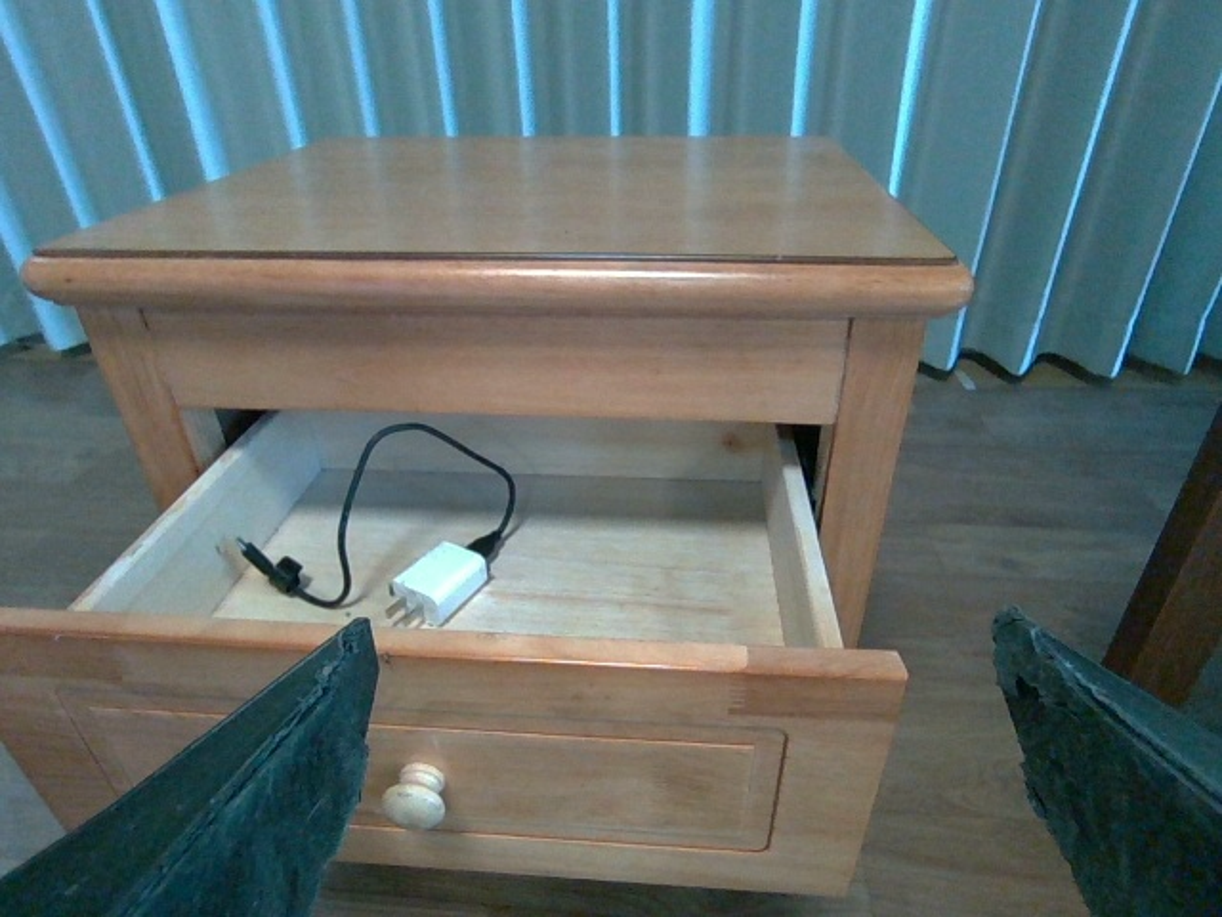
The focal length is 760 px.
1. Is the charger more than 4 centimeters in width? Return a boolean.
true
2. To get the charger over to the drawer at 812,575, would it have to go right or left in the image?
right
